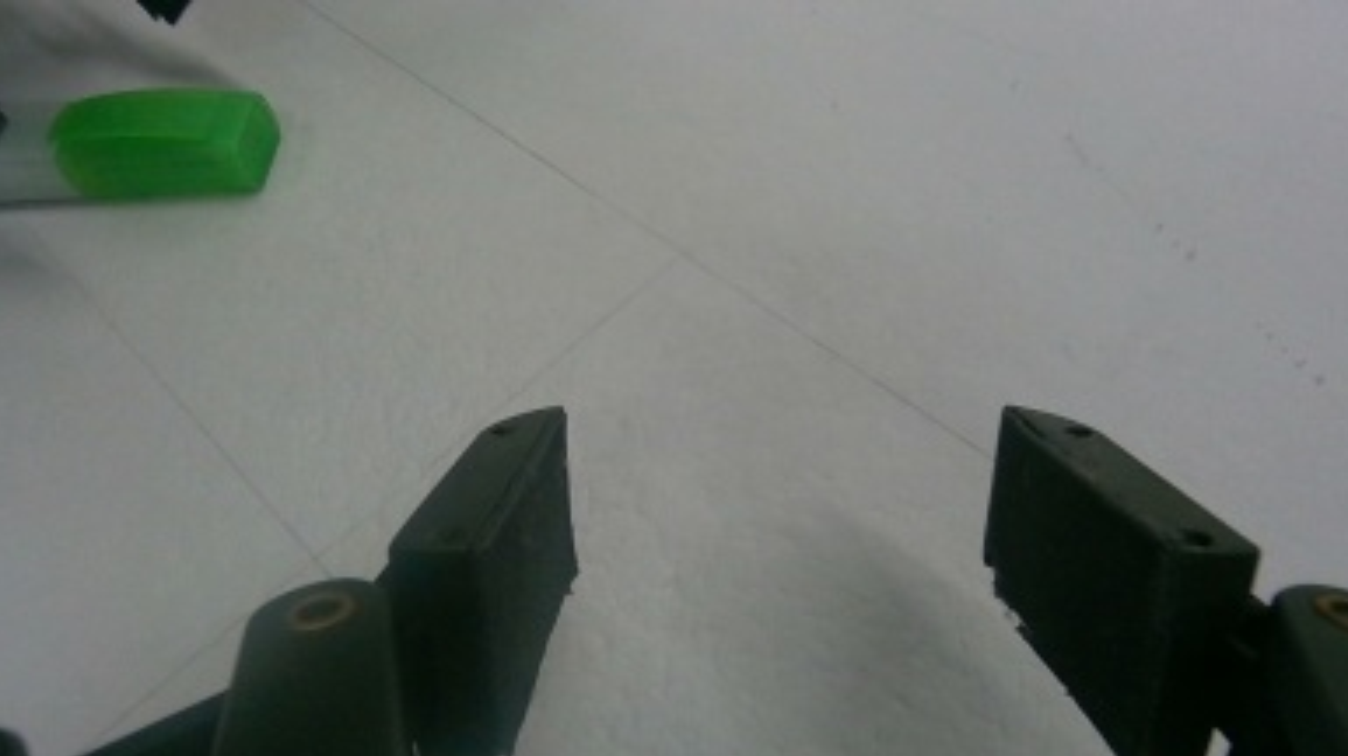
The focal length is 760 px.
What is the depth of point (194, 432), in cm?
14.4
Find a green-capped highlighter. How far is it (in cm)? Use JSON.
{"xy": [169, 141], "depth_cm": 16.5}
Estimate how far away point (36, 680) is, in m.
0.121
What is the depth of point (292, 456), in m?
0.141
